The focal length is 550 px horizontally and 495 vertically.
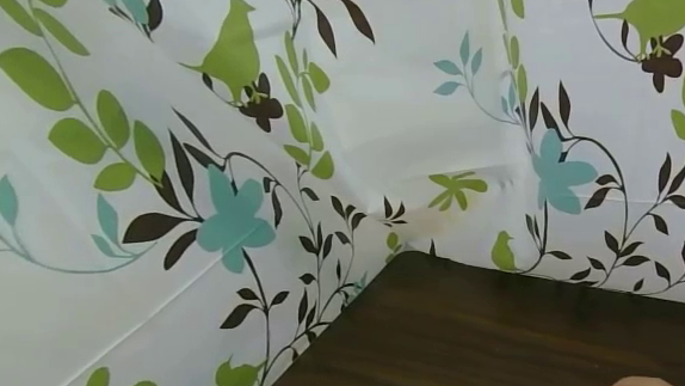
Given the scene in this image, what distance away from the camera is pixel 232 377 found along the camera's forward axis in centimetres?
65.1

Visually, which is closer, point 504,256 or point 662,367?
point 662,367

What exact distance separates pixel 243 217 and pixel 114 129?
17.0 centimetres

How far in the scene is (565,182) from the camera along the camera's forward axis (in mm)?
620

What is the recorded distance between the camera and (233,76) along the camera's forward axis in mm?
508

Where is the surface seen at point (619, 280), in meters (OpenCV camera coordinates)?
(0.382, 0.136, 0.700)

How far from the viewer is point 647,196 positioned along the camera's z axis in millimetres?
586

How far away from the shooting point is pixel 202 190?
55.4cm

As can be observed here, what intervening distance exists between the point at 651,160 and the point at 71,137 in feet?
1.75

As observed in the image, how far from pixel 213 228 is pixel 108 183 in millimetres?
121

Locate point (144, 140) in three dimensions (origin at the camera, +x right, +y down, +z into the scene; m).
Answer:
(-0.147, -0.044, 0.493)

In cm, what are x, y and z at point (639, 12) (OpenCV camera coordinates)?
(28.4, -20.0, 49.3)

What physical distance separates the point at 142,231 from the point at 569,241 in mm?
487

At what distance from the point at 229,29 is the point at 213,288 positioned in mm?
270

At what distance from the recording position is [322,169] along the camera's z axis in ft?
2.10

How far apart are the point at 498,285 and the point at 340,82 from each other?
0.45 meters

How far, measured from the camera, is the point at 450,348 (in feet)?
2.39

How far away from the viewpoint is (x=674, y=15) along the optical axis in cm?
47.8

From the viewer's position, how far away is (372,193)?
72.7cm
